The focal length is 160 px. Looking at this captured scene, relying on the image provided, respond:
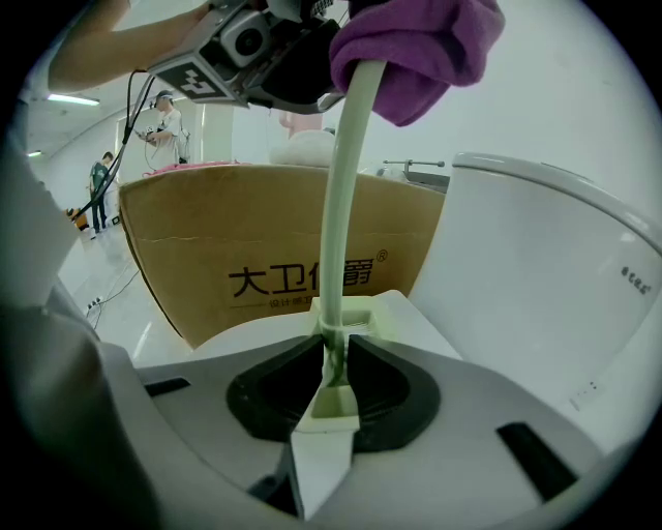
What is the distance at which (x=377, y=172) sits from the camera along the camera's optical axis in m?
0.443

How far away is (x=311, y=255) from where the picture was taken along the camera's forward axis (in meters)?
0.353

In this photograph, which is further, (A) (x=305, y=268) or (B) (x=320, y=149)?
(A) (x=305, y=268)

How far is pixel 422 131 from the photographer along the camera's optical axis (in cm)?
45.8

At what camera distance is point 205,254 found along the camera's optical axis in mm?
270

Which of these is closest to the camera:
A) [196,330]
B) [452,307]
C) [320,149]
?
[452,307]

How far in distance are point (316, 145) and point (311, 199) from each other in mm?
119

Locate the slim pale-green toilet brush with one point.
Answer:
[340,186]

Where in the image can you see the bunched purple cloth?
(424, 47)

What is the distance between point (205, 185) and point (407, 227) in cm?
46.5

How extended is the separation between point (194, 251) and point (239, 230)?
0.110 meters

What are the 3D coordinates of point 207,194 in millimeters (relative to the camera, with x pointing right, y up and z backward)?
(-226, 120, -224)

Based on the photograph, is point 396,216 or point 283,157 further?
point 396,216

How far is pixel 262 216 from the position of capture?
277mm

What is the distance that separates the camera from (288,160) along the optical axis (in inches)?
10.90

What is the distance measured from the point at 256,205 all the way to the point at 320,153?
162mm

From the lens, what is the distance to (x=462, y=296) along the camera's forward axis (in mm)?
221

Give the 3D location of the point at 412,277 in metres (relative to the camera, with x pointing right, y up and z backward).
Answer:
(0.271, -0.060, -0.496)

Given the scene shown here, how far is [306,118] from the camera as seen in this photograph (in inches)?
13.17
